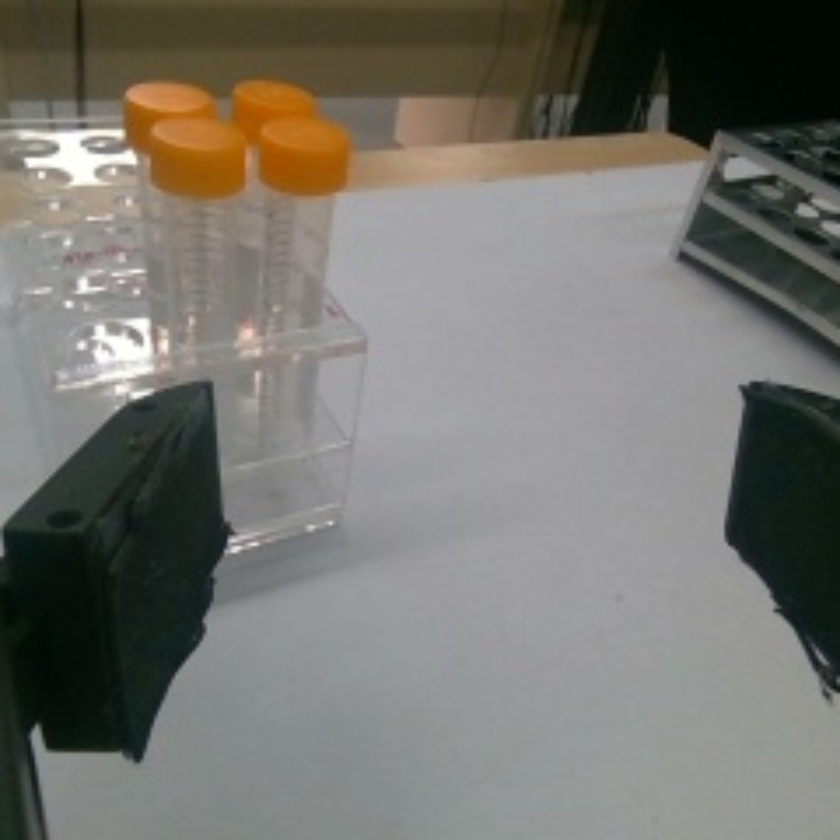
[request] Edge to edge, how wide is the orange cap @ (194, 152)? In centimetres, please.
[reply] Looks like 2.0 cm.
